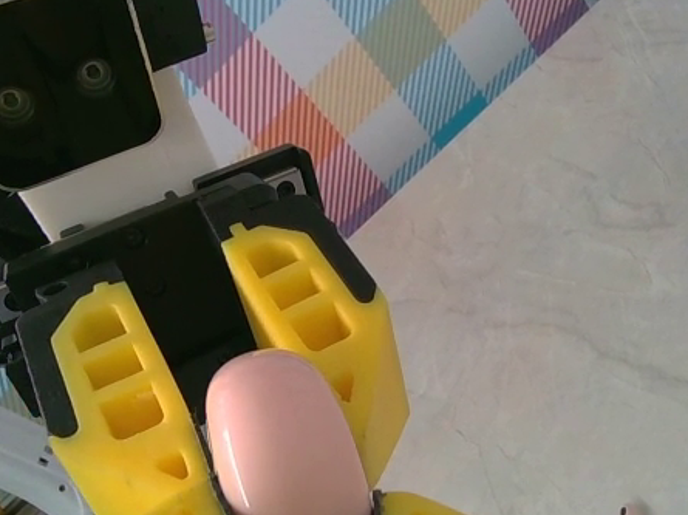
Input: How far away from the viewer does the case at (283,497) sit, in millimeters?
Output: Close to 76 mm.
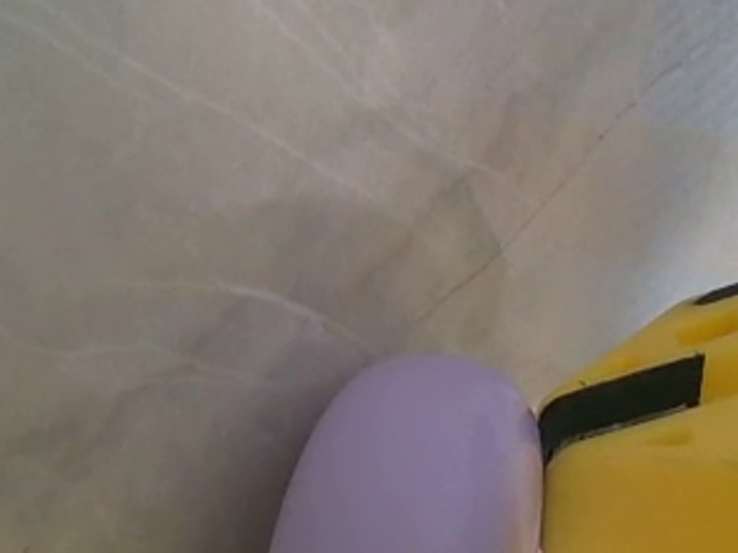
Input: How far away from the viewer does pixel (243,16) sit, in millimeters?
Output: Close to 84 mm.
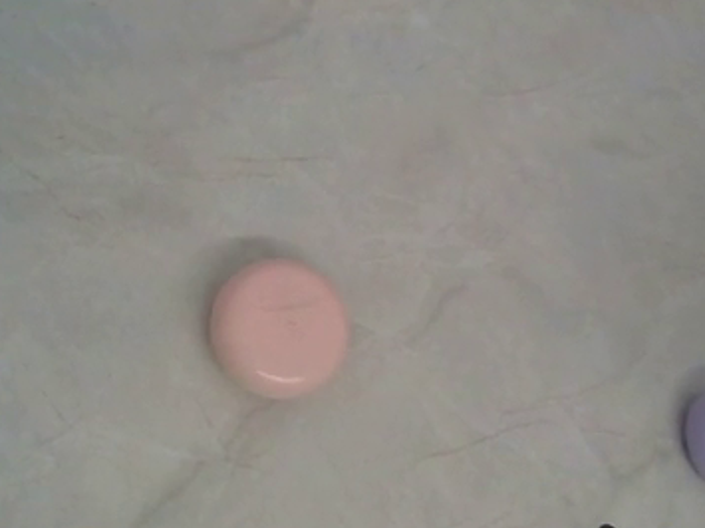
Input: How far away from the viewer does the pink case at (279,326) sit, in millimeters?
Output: Close to 270 mm.
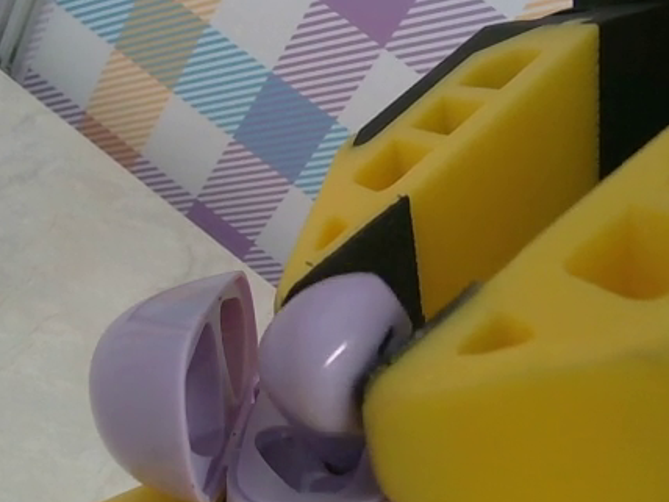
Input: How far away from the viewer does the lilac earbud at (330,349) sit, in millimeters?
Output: Close to 61 mm.
